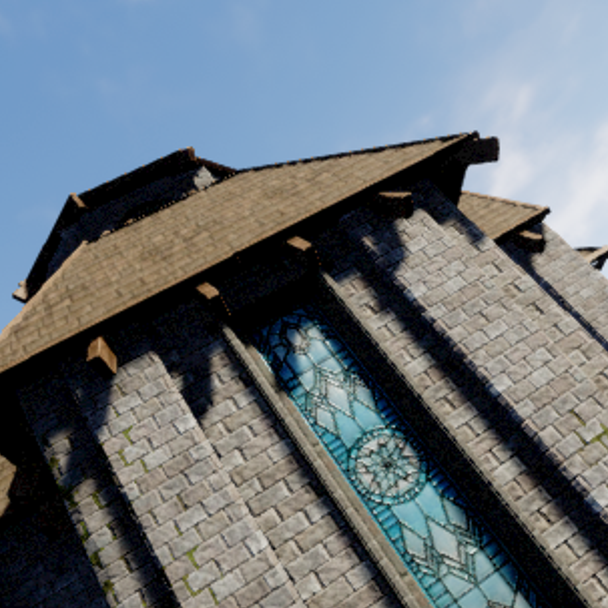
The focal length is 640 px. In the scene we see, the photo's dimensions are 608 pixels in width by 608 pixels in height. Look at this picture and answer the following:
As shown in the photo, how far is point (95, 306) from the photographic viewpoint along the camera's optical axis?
7.83m

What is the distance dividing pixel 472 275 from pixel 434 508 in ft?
9.21

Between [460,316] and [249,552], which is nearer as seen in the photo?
[249,552]

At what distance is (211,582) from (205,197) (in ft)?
21.1

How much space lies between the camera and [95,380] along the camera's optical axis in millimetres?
7167

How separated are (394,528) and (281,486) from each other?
48.5 inches

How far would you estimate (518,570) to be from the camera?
6.19m

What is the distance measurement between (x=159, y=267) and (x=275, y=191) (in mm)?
2225

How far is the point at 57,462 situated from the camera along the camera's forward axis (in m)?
6.87

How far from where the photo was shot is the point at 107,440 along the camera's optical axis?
676 centimetres

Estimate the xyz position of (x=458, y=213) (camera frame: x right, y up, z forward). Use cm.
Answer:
(206, 119, 856)

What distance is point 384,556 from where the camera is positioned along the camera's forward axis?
19.9 ft

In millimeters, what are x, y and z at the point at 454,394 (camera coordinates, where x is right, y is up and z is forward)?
(1679, -1020, 7099)

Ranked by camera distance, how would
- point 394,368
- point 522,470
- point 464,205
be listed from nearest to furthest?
1. point 522,470
2. point 394,368
3. point 464,205

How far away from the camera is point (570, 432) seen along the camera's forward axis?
6.56 metres

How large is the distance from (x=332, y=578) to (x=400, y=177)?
4.93 meters

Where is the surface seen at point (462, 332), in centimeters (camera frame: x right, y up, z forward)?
(181, -33, 730)

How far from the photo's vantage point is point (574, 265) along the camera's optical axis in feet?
37.4

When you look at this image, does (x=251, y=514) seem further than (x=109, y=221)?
No

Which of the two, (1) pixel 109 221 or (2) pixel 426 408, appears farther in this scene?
(1) pixel 109 221

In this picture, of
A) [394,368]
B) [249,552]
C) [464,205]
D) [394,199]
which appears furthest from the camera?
[464,205]

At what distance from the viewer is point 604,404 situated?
264 inches

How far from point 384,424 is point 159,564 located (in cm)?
276
